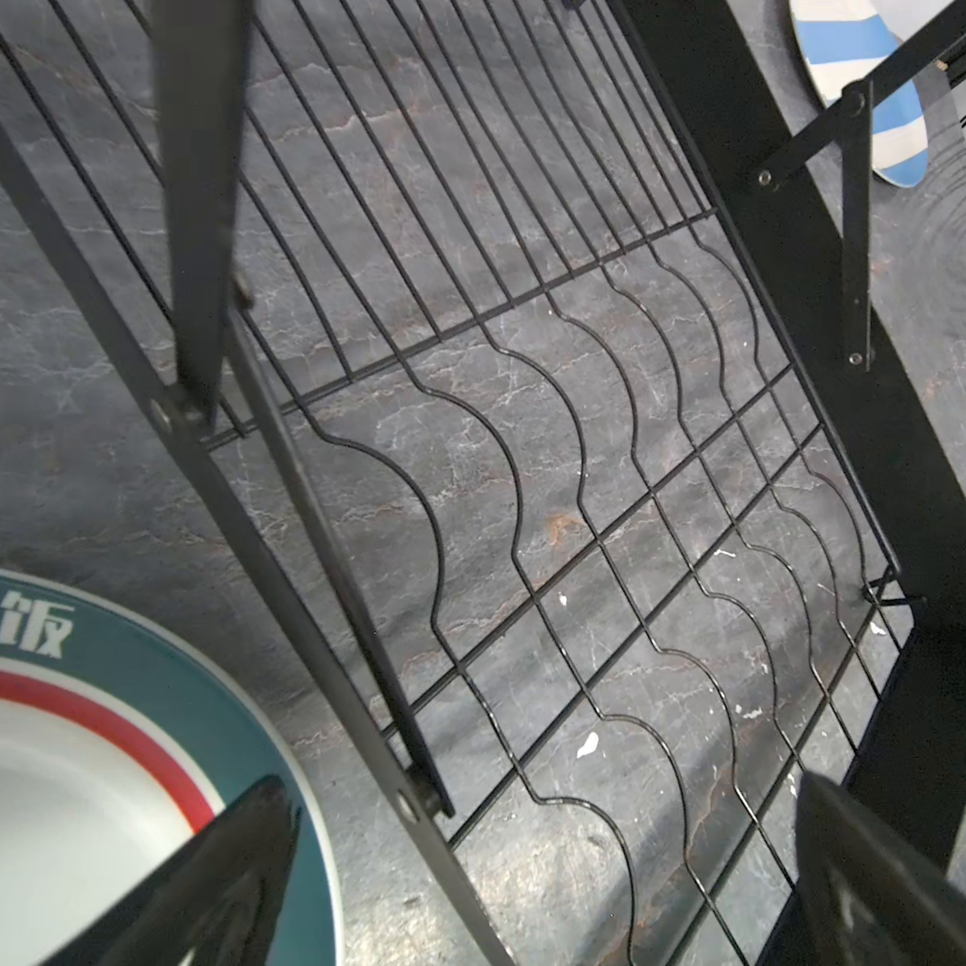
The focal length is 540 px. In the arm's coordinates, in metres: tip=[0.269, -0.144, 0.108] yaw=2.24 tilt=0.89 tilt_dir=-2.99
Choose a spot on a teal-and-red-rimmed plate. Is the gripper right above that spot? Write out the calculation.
Teal-and-red-rimmed plate: at (17, 739)
Going straight down, the gripper lands at: (393, 727)
Offset right in the image ≈ -0.092 m
Offset up in the image ≈ 0.004 m
Image right, in the arm's axes = (cos(yaw), sin(yaw)) = (cos(2.24), sin(2.24)) = (-0.620, 0.784)
Image up, in the arm's axes = (-sin(yaw), cos(yaw)) = (-0.784, -0.620)
Move = offset right × image right + offset up × image up = -0.092 × (-0.620, 0.784) + 0.004 × (-0.784, -0.620) = (0.054, -0.075) m
New position = tip + move = (0.269, -0.144) + (0.054, -0.075) = (0.323, -0.219) m
Distance to move = √(0.054² + (-0.075)²) = 0.092 m
Lined up (within 0.02 m)? 0.092 ≥ 0.02, so no
